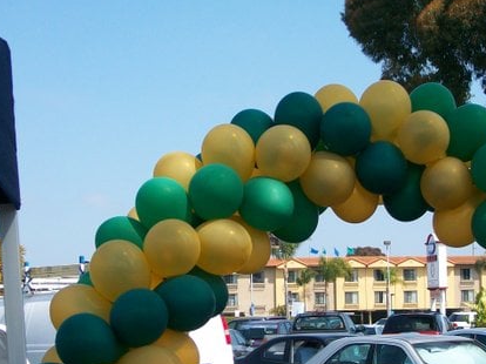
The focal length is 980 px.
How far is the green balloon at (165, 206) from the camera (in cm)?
519.9
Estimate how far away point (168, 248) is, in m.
5.016
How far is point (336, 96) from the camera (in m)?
5.672
